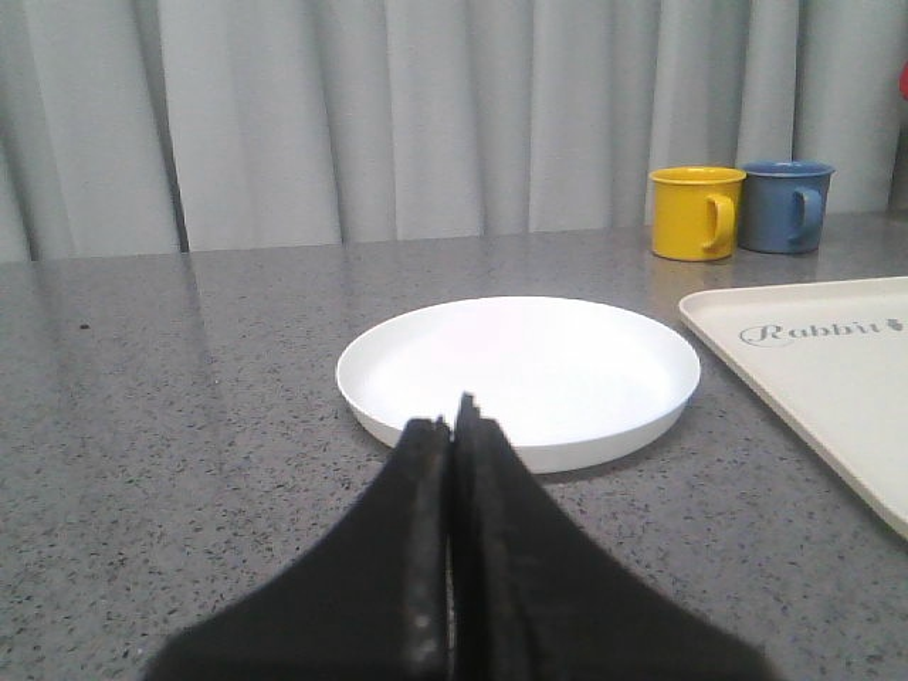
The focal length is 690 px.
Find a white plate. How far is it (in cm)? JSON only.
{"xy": [518, 371], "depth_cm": 39.2}
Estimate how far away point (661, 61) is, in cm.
66.5
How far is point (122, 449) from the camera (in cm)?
33.4
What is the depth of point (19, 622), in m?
0.23
